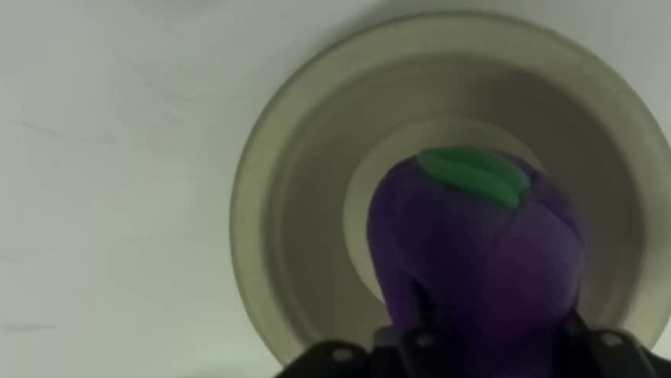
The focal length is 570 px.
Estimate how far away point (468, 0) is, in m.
0.210
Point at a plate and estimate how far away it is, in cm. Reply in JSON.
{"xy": [252, 220], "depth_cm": 21.9}
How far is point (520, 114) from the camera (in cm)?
21.1
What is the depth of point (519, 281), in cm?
13.9
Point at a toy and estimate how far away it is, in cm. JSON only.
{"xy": [479, 251], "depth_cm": 14.0}
